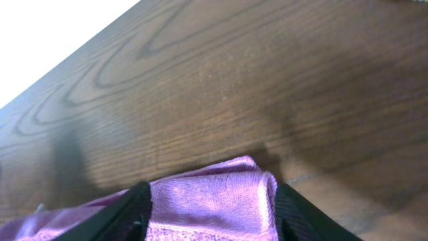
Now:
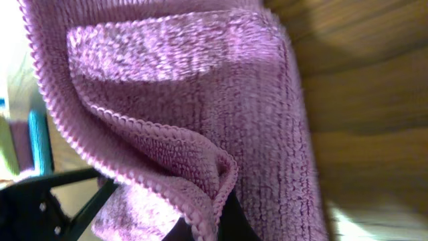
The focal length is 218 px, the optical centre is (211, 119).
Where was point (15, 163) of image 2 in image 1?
out of view
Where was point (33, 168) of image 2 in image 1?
out of view
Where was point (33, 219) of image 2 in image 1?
out of view
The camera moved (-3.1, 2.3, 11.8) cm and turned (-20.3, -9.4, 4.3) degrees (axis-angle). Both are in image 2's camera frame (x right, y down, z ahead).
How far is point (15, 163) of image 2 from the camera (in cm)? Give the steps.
Match in image 1: out of view, so can't triangulate
Depth by eye ≈ 37.1 cm
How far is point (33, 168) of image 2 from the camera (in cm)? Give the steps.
Match in image 1: out of view, so can't triangulate
Depth by eye ≈ 39.0 cm
